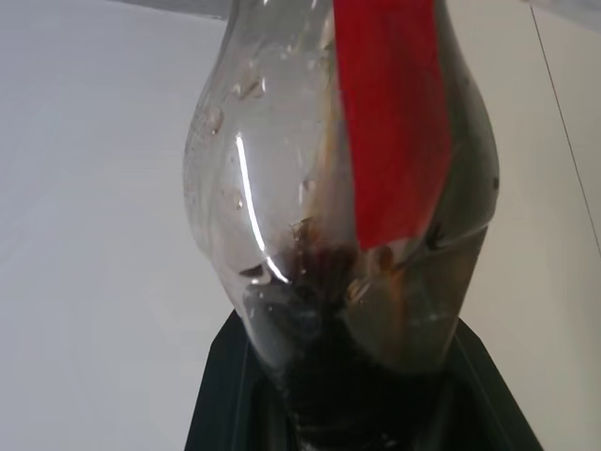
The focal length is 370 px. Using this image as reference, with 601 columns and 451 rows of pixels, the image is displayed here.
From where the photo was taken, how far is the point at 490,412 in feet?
0.20

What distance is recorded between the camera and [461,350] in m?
0.07

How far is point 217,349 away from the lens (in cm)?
6.8

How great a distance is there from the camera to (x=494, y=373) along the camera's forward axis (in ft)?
0.22

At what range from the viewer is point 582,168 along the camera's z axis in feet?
0.76

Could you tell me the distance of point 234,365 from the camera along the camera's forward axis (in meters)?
0.06

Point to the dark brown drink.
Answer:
(319, 282)

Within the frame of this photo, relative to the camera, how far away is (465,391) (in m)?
0.07

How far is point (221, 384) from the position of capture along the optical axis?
61 millimetres

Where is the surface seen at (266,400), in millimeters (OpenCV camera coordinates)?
(-6, 29, 62)

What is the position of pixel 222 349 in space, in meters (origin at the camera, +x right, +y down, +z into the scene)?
(-0.014, 0.022, 0.067)
